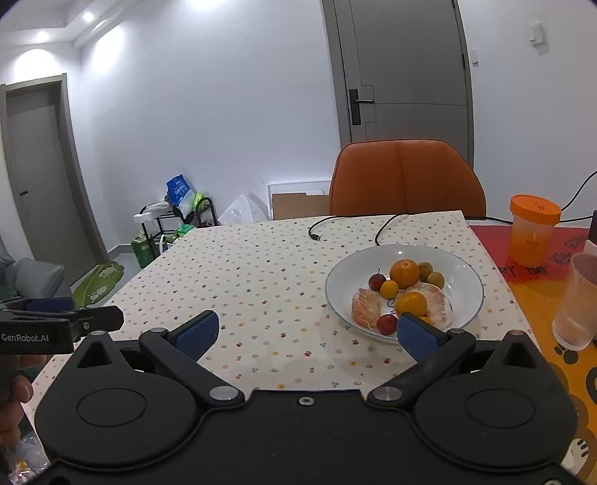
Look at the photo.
Question: Estimate the large orange at x=405, y=273's real width, not how big it looks in the image. Use cm. Digits only.
Answer: 4.0

Question: How far does the camera sit from the large orange at x=405, y=273, in cm? Digits only.
Answer: 36.2

